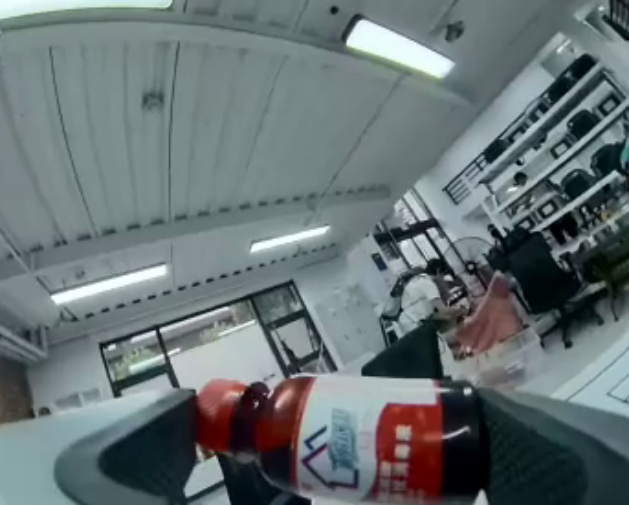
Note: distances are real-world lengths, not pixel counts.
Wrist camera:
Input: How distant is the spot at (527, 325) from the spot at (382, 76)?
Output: About 2.531 m
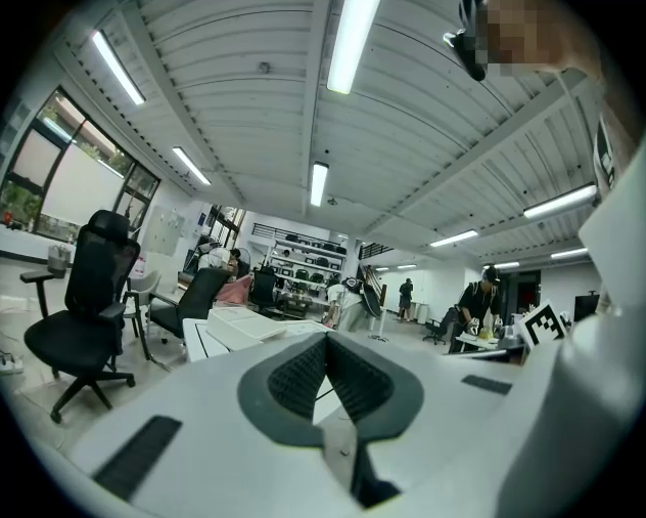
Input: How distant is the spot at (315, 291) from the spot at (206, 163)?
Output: About 3.844 m
